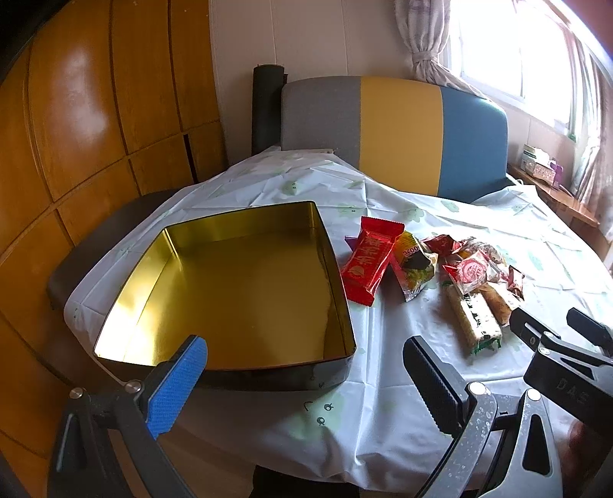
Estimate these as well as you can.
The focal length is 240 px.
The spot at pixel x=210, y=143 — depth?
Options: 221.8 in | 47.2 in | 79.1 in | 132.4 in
47.2 in
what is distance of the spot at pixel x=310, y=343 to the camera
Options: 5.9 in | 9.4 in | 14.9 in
9.4 in
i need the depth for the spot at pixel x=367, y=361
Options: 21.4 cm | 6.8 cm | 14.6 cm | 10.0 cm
21.4 cm
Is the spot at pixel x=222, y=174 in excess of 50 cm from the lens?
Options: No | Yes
Yes
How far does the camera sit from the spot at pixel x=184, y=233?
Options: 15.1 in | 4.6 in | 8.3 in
15.1 in
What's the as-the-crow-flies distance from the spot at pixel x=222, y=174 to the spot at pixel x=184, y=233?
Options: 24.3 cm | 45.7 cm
45.7 cm
